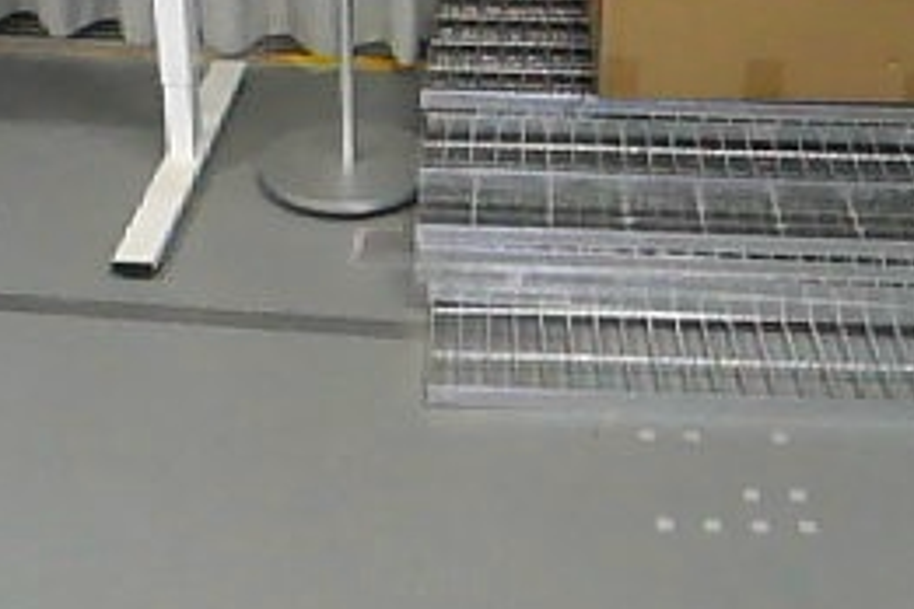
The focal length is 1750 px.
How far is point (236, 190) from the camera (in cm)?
269.8
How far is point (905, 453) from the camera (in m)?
2.150
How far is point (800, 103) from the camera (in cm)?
244.8
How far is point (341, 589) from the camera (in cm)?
189.8
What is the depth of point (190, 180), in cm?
267.2
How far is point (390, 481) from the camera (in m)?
2.046
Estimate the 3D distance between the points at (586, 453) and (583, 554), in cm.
16.9
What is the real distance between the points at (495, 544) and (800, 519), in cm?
36.3
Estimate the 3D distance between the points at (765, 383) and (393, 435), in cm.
48.0
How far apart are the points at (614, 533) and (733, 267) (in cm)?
48.8
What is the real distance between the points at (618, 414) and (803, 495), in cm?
25.5
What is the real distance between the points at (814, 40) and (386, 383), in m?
0.763
